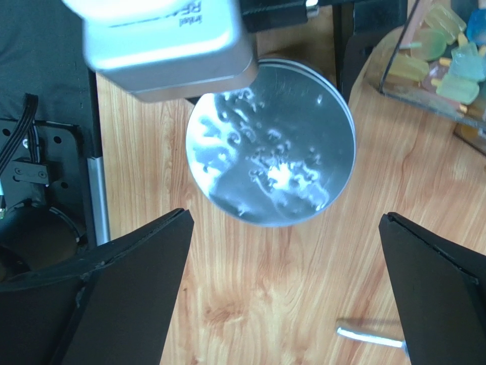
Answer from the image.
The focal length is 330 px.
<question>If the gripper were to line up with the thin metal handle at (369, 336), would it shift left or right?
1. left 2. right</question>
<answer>2.</answer>
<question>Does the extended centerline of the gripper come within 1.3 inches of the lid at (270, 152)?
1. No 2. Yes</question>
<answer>2.</answer>
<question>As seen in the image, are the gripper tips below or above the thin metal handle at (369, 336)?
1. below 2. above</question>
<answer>2.</answer>
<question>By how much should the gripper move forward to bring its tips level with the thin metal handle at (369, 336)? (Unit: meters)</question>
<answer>0.010 meters</answer>
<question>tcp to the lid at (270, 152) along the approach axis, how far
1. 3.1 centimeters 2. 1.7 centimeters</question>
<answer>1.</answer>
